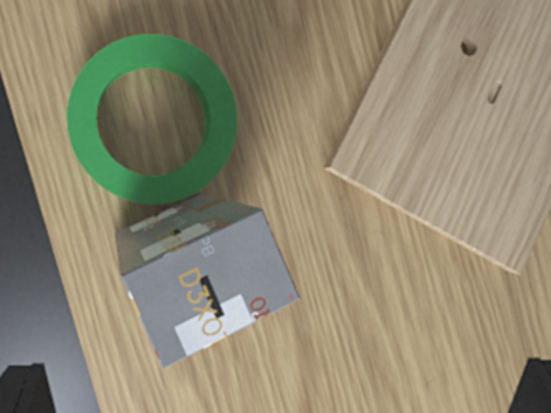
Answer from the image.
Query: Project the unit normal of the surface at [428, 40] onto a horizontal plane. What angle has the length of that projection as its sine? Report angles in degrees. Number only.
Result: 0
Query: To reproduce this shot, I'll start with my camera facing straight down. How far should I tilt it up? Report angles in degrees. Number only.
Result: 17
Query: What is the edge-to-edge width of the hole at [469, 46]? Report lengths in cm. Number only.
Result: 1.4
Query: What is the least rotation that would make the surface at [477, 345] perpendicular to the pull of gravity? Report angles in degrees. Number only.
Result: 0
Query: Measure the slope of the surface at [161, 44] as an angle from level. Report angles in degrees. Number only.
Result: 0
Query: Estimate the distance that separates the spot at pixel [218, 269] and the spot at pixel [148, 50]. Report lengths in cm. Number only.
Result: 18.8
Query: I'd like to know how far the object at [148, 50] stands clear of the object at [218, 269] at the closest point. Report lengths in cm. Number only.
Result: 0.4
